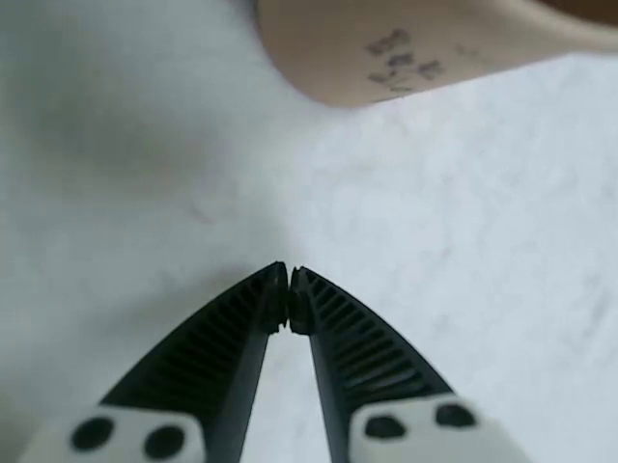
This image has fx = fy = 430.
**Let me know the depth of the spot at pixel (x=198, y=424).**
around 0.076 meters

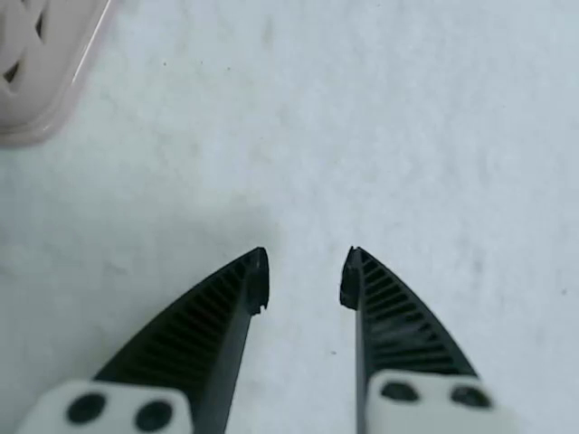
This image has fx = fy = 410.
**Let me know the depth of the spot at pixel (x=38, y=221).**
around 0.162 meters

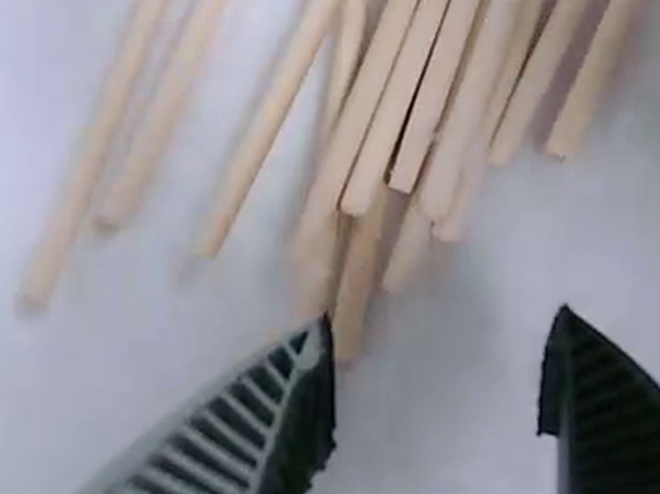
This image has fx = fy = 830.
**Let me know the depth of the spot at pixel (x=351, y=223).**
around 0.171 meters

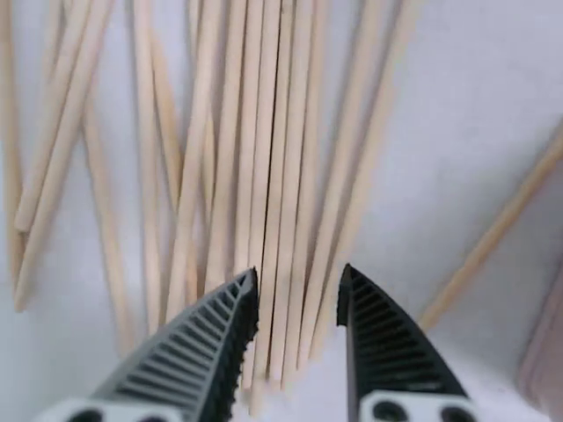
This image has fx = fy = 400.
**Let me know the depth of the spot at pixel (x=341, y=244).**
around 0.164 meters

